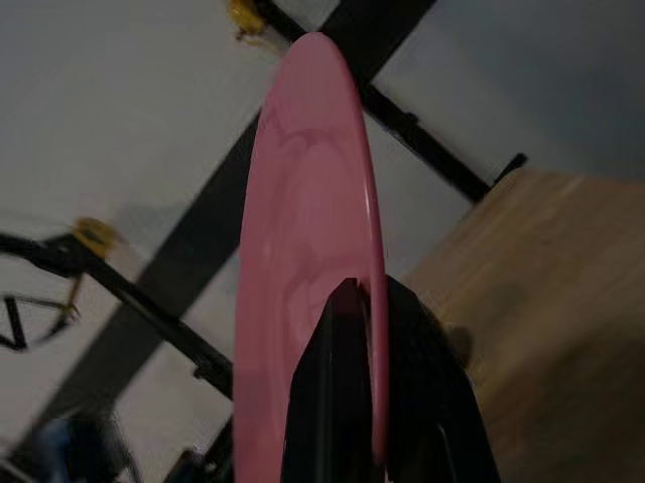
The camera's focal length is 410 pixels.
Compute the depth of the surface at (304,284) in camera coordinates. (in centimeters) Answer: 16.1 centimeters
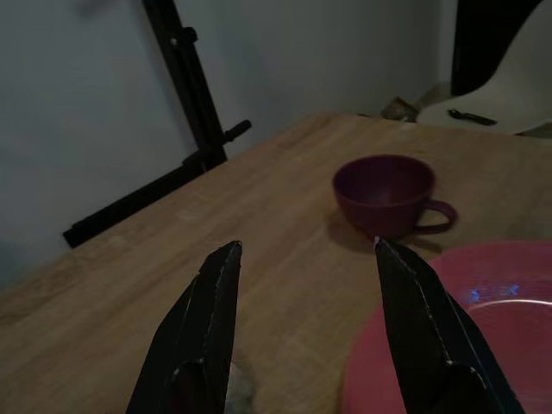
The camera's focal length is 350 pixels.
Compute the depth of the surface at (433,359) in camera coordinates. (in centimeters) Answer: 7.1 centimeters
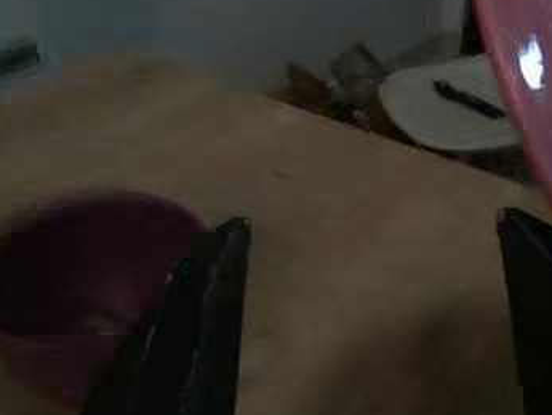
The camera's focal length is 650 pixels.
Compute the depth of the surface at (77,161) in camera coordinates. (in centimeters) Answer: 45.5 centimeters
